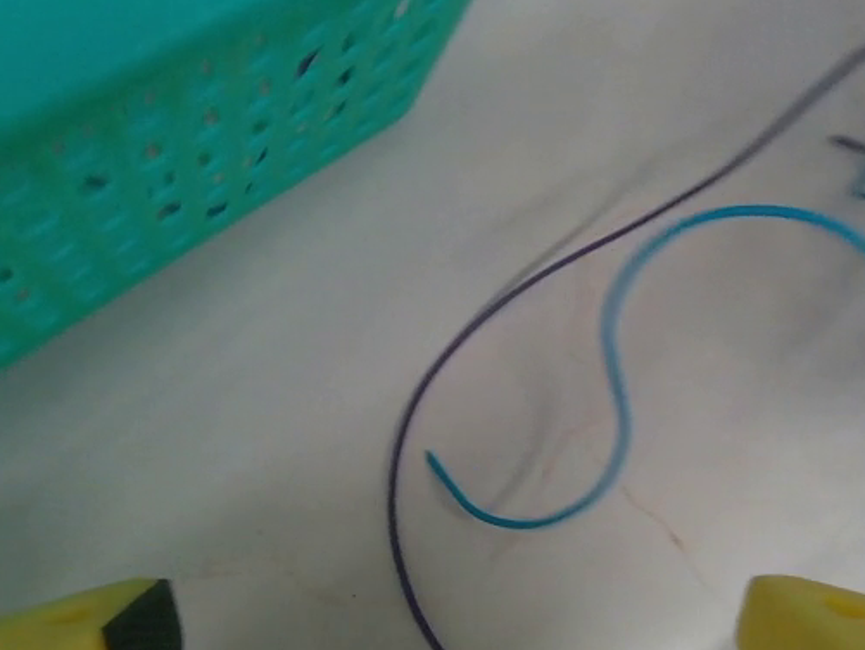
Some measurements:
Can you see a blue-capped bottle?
Nope.
